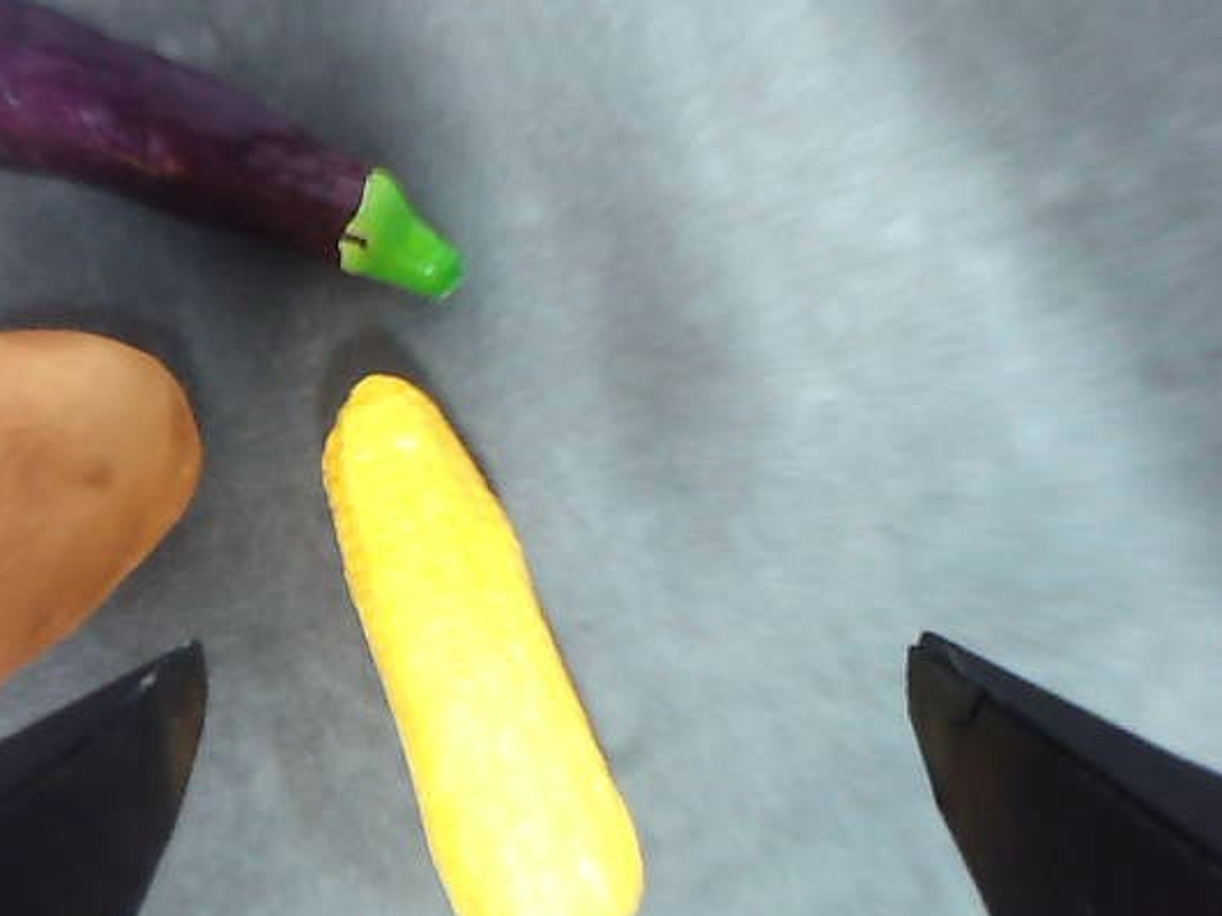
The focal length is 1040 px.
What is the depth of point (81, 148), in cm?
23.3
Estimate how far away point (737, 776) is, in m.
0.262
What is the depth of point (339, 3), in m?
0.281
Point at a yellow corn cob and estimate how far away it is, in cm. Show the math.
Position in the image: (530, 834)
Edges: (395, 712), (552, 648)
Apparent size = √((552 - 395)² + (712 - 648)²) = 170 px
Real size ≈ 3.7 cm
Distance = focal length · real size / apparent size = 1040 · 3.7 / 170 = 22.6 cm
